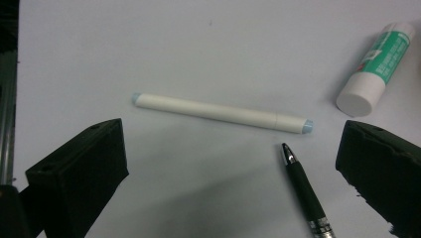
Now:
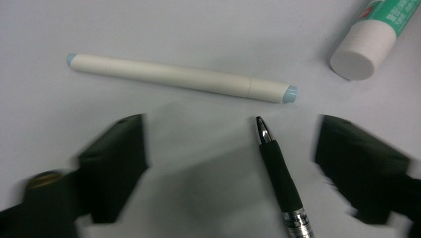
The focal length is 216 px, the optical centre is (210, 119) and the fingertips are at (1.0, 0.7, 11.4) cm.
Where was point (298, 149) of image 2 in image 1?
[316, 170]
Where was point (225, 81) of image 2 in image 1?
[257, 116]
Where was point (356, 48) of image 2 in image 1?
[356, 91]
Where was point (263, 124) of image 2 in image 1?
[288, 149]
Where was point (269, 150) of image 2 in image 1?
[294, 169]
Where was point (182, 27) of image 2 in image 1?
[219, 75]
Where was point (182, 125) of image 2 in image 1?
[222, 150]
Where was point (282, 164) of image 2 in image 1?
[306, 181]
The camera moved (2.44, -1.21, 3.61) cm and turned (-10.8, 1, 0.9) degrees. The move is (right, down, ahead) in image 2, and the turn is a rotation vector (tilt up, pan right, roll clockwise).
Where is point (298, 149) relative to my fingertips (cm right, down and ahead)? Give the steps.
Same point in image 1: (316, 170)
Lens distortion: small
Without the rotation = (316, 170) rotated by (10.8, -1, -0.9) degrees = (309, 127)
Disparity in y = 127 - 149 = -22 px
Pixels from centre = 127 - 119 = 8 px
Depth = (focal length × move down - pixels from centre × move ahead) / disparity = (216 × (-1.21) - 8 × 3.61) / (-22) = (-261.36 - 28.88) / (-22) = -290.24 / (-22) = 13.2 cm
Right of the camera = (x - centre x) × depth / focal length = (298 - 210) × 13.2 / 216 = 5.4 cm
Down from the camera = (y - centre y) × depth / focal length = (149 - 119) × 13.2 / 216 = 1.8 cm
From the fingertips = (right, down, depth) - fingertips = (5.4, 1.8, 13.2) - (1.0, 0.7, 11.4) = (4.4, 1.1, 1.8) cm
Would the fingertips close on that exact spot? maybe
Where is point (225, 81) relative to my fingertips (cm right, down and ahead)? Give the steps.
Same point in image 1: (257, 116)
Lens distortion: small
Without the rotation = (257, 116) rotated by (10.8, -1, -0.9) degrees = (254, 74)
Disparity in x = 254 - 225 = 29 px
Pixels from centre = 254 - 210 = 44 px
Depth = (focal length × move right - pixels from centre × move ahead) / disparity = (216 × 2.44 - 44 × 3.61) / 29 = (527.04 - 158.84) / 29 = 368.2 / 29 = 12.7 cm
Right of the camera = (x - centre x) × depth / focal length = (225 - 210) × 12.7 / 216 = 0.9 cm
Down from the camera = (y - centre y) × depth / focal length = (81 - 119) × 12.7 / 216 = -2.2 cm
From the fingertips = (right, down, depth) - fingertips = (0.9, -2.2, 12.7) - (1.0, 0.7, 11.4) = (-0.1, -2.9, 1.3) cm
Would the fingertips close on that exact spot? no
